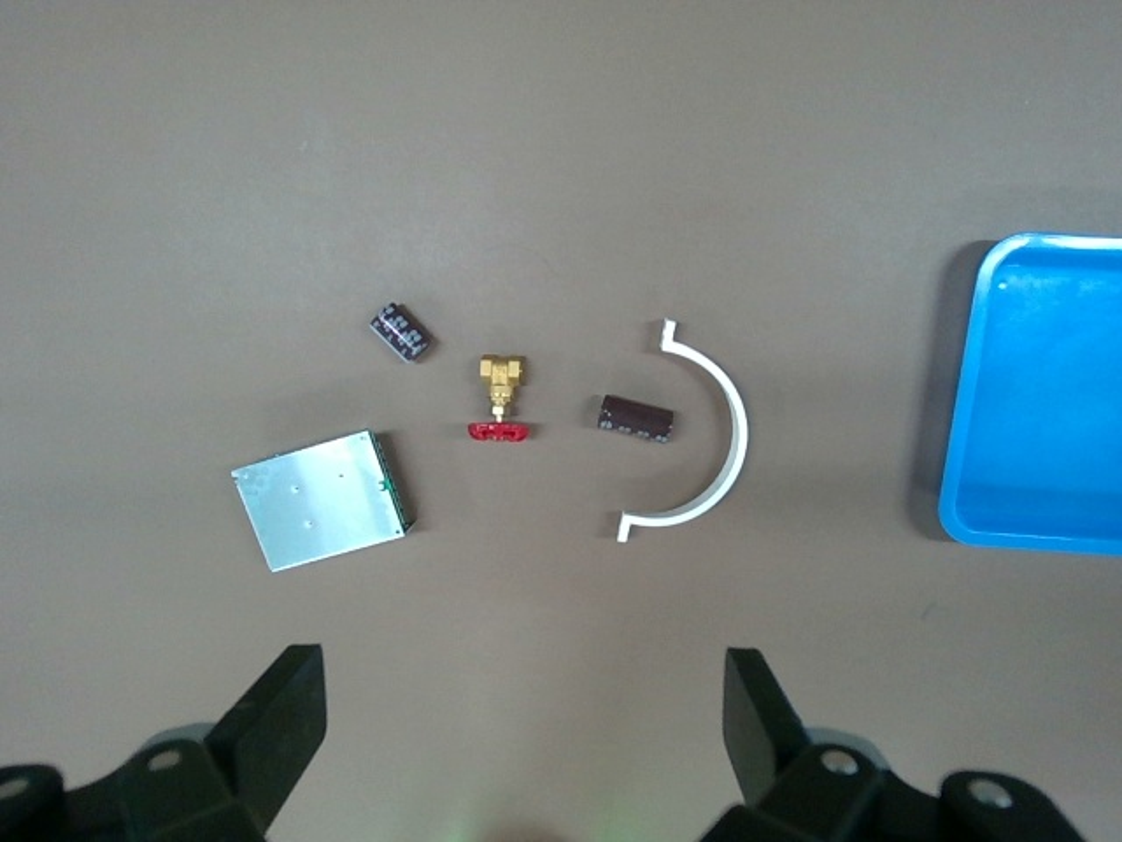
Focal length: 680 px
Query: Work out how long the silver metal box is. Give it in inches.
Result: From one end to the other, the silver metal box is roughly 5.2 inches.
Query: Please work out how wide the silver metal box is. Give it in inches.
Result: A grasp on the silver metal box requires a jaw opening of about 3.7 inches.
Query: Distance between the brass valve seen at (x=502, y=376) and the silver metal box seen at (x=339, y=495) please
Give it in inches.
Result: In the real scene, the brass valve seen at (x=502, y=376) and the silver metal box seen at (x=339, y=495) are separated by 6.9 inches, point to point.
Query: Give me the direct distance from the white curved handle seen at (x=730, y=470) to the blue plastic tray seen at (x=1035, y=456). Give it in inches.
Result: The estimated distance from the blue plastic tray seen at (x=1035, y=456) to the white curved handle seen at (x=730, y=470) is 10.8 inches.
